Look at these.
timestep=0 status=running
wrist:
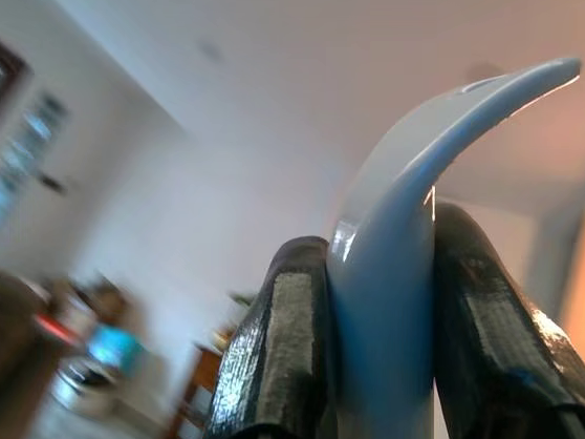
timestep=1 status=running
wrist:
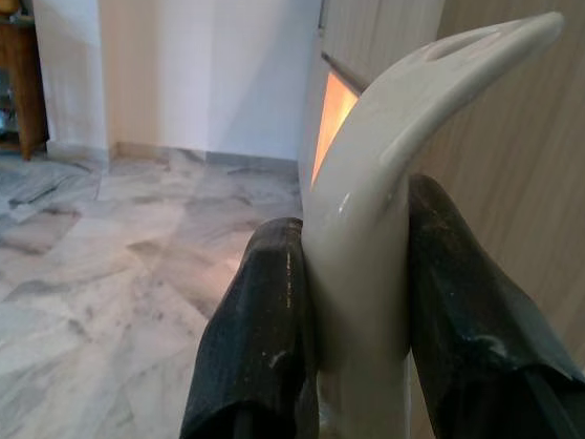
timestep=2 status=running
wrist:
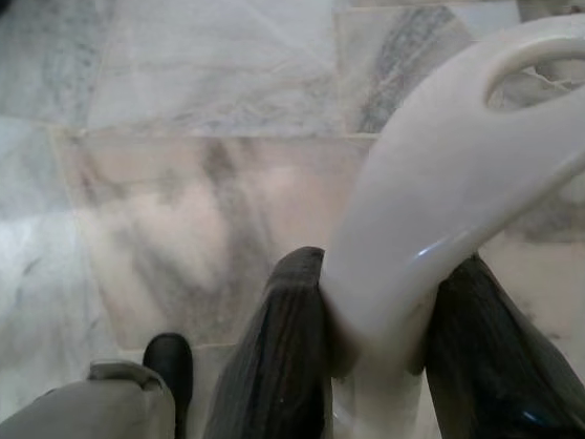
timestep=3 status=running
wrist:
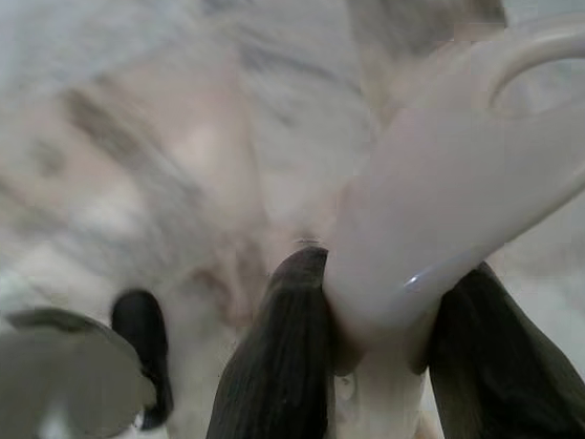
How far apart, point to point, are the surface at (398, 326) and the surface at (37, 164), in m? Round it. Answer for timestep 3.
0.68 metres
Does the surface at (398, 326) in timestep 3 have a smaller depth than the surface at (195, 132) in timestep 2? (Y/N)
Y
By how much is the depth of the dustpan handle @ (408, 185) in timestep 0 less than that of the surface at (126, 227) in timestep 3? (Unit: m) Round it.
0.57 metres
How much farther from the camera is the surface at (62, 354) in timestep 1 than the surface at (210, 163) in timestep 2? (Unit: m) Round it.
0.48 metres
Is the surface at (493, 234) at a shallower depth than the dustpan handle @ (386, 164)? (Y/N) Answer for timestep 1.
N
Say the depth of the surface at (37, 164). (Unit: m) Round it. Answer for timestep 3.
0.62 metres
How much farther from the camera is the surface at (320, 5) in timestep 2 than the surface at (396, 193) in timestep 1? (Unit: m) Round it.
0.64 metres
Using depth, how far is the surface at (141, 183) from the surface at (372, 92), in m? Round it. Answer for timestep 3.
0.41 metres
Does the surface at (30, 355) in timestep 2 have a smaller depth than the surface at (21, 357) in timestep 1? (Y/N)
Y
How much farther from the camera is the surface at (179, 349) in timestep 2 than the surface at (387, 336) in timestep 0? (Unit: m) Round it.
0.57 metres
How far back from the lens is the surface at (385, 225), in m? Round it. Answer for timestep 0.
0.07 metres
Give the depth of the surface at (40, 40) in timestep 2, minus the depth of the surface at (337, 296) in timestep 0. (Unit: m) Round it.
0.57 metres
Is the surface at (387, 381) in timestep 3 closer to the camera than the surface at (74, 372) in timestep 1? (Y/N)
Y
